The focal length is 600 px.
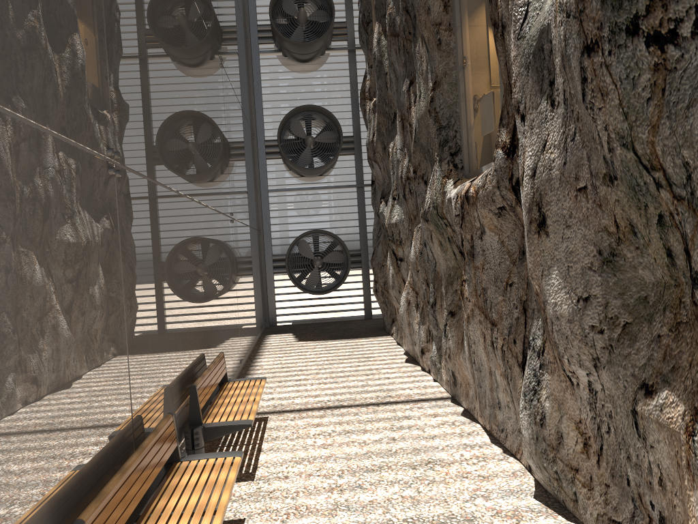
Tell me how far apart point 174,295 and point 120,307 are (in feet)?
5.00

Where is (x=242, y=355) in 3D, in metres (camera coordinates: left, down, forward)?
(1.78, 1.55, 10.09)

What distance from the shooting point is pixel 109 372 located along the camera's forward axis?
3.47 meters

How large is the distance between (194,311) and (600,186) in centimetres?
417

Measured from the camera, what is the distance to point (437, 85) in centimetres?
688

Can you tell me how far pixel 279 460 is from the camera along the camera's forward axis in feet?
18.2

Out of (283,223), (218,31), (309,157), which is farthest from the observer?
(283,223)

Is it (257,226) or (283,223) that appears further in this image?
(283,223)

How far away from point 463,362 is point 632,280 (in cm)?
346

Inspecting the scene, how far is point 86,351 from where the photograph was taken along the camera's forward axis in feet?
10.3

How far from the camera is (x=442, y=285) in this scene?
8.00 meters

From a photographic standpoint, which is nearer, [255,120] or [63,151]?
[63,151]

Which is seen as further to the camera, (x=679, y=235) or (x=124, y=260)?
(x=124, y=260)

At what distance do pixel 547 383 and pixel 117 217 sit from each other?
3.10m

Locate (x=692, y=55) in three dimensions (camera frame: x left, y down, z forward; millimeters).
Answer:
(-1482, -890, 2610)

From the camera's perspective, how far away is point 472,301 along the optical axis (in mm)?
5840

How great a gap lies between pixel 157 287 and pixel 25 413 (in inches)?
91.3

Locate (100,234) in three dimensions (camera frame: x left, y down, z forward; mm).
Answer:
(1427, -159, 3471)

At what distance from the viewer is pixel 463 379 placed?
6926 millimetres

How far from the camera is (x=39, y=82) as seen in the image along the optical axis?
2.78 meters

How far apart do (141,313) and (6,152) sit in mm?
1961

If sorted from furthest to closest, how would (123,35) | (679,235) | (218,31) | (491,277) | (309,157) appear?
1. (309,157)
2. (218,31)
3. (491,277)
4. (123,35)
5. (679,235)

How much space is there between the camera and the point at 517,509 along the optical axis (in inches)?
167
